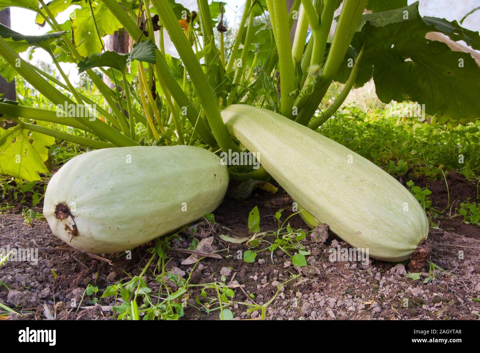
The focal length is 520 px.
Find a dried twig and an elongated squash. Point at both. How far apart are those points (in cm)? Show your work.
Dried twig: at (198, 253), depth ≈ 69.2 cm
Elongated squash: at (332, 184), depth ≈ 67.9 cm
Offset across the image ≈ 19.9 cm
Depth offset = 69.2 - 67.9 = 1.3 cm
Straight-line distance = √(offset across the image² + depth offset²) = √(19.9² + 1.3²) = 19.9 cm
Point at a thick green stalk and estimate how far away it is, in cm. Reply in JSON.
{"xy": [65, 136], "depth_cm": 79.6}
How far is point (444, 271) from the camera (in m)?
0.651
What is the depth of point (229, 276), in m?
0.655
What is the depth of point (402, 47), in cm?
86.3
